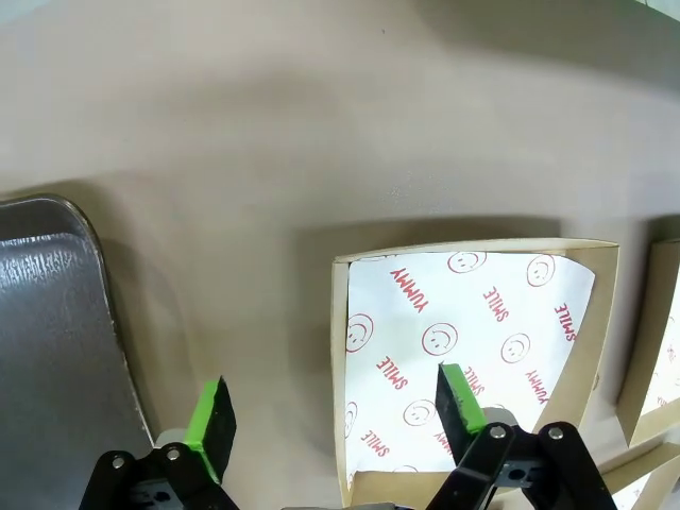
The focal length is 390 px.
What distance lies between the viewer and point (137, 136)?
0.476ft

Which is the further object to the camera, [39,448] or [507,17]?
[39,448]

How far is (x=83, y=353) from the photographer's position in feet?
0.53

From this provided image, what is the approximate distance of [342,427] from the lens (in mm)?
170

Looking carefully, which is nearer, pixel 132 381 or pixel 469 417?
pixel 469 417

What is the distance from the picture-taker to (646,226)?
6.83 inches

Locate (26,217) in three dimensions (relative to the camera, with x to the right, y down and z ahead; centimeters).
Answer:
(-14.2, -1.9, 13.2)

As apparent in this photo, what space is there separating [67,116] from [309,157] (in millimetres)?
119

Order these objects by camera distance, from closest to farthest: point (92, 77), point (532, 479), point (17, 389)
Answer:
point (532, 479) < point (92, 77) < point (17, 389)

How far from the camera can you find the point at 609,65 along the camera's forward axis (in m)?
0.15

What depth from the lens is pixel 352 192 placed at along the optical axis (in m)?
0.16

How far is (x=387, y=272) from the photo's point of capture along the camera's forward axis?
0.17m

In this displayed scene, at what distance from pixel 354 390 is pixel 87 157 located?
16.8 centimetres

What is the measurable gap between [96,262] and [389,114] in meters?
0.15

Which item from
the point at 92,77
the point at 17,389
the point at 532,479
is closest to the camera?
the point at 532,479

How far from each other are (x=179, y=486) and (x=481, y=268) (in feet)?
0.49

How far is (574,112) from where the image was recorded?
0.16 m

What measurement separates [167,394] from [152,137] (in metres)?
0.12

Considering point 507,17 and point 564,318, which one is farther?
point 564,318

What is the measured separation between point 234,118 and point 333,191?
0.170ft

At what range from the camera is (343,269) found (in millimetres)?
159

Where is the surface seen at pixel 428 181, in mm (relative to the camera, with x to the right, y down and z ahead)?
(38, -34, 159)

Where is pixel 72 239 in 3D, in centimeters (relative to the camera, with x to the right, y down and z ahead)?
(-12.4, -0.9, 14.9)
